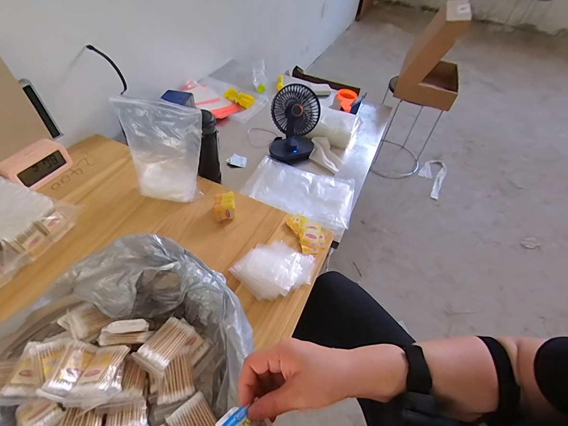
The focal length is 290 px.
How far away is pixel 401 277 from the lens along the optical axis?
126.3 centimetres

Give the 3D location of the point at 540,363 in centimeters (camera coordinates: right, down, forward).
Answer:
(28.6, 16.7, 32.1)

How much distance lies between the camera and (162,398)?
1.463 ft

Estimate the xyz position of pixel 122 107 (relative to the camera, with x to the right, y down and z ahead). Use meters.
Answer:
(-0.334, -0.219, 0.599)

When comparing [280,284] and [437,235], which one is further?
[437,235]

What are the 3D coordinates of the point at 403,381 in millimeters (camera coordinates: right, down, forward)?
(131, 184, 316)

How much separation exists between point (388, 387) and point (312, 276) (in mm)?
323

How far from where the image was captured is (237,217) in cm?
72.4

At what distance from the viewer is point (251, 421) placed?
0.290 metres

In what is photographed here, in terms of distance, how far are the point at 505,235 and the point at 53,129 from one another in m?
1.923

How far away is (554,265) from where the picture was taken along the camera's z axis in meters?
1.368

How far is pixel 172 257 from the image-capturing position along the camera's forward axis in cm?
52.2

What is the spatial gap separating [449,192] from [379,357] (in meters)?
1.596

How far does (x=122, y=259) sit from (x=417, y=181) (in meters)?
1.694

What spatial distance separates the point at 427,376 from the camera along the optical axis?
312 mm

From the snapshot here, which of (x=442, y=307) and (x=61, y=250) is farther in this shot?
(x=442, y=307)

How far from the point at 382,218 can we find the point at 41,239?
136.3cm

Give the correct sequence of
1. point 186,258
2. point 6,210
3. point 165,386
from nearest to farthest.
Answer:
point 165,386, point 186,258, point 6,210

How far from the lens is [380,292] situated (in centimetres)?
120.8

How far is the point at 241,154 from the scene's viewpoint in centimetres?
98.8

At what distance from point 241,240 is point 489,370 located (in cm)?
50.7

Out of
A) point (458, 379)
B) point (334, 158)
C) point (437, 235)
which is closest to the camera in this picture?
point (458, 379)
